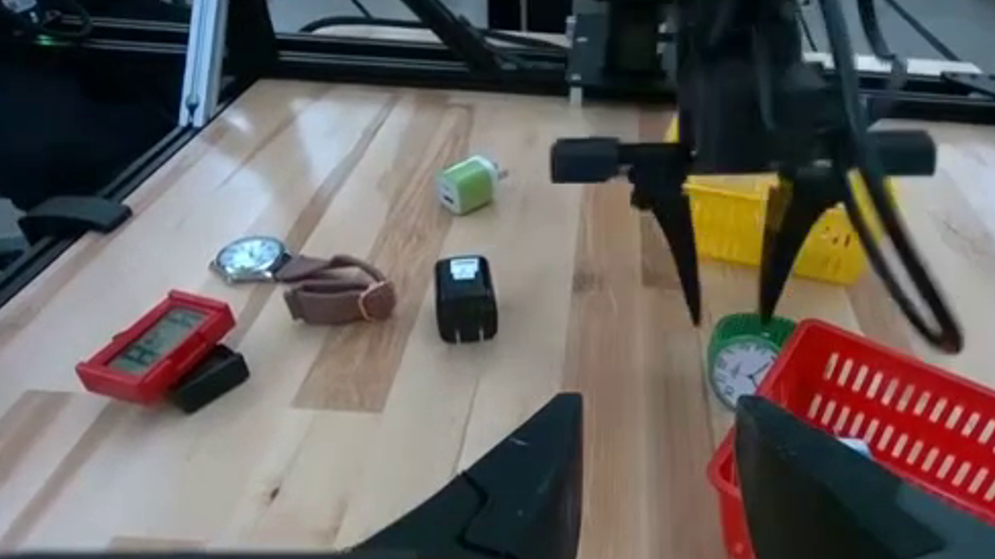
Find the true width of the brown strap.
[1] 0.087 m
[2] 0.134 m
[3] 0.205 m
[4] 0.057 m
[4] 0.057 m

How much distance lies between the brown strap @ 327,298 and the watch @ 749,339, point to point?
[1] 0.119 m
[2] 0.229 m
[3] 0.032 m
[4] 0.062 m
[2] 0.229 m

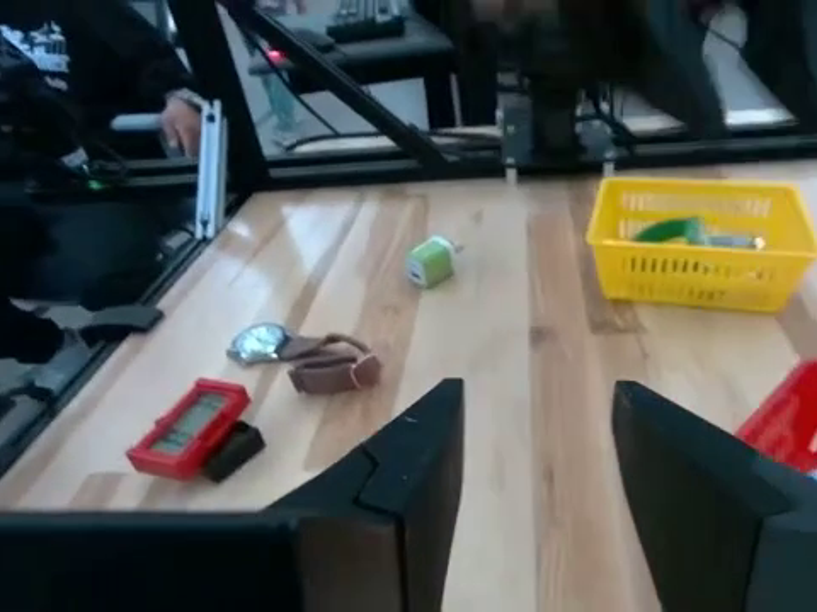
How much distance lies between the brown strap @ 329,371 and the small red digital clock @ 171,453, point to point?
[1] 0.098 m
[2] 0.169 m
[1] 0.098 m

